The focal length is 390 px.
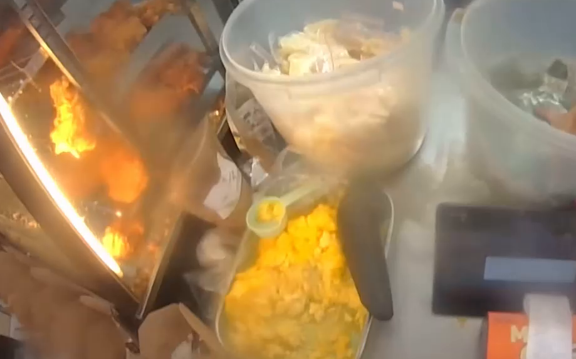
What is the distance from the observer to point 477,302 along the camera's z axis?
43.2cm

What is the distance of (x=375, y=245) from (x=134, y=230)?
325 millimetres

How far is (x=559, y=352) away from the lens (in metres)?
0.311

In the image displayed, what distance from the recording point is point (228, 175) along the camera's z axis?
54.2 centimetres

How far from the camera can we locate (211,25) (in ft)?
1.878

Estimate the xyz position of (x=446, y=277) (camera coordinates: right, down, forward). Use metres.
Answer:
(0.196, 0.122, 0.444)

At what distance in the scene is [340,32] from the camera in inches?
24.72

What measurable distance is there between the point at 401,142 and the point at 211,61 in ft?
1.076

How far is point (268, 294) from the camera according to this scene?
1.768ft

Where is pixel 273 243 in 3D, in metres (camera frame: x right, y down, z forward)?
(-0.021, 0.092, 0.556)

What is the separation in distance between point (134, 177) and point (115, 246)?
3.67 inches

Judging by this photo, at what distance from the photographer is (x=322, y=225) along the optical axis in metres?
0.524

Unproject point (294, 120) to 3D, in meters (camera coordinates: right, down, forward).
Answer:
(0.008, -0.085, 0.549)

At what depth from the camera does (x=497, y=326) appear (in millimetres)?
381

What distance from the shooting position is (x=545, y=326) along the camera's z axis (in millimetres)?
341
